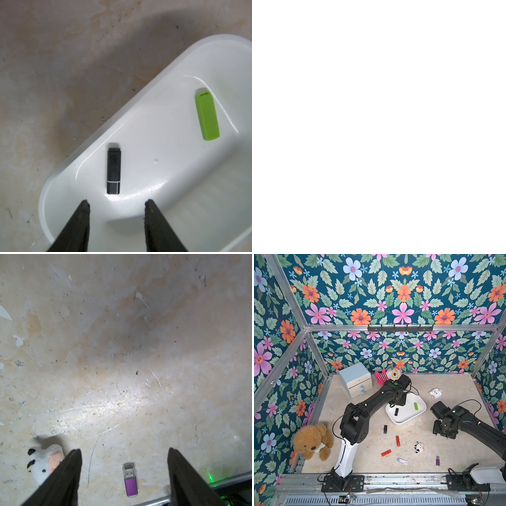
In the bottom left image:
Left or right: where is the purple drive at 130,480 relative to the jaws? Right.
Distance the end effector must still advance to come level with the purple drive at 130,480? 59 mm ahead.
